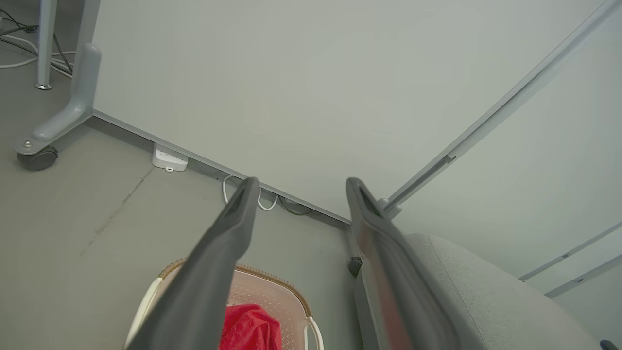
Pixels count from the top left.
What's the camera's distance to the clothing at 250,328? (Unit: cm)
40.8 centimeters or so.

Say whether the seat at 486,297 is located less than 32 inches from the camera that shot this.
yes

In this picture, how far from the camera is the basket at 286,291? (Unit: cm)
The depth is 47.7 centimeters.

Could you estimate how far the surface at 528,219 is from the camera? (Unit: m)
Somewhere near 1.005 meters.

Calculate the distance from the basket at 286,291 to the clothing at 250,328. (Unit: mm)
About 95 millimeters, straight-line.

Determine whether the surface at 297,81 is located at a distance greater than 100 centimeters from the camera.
no

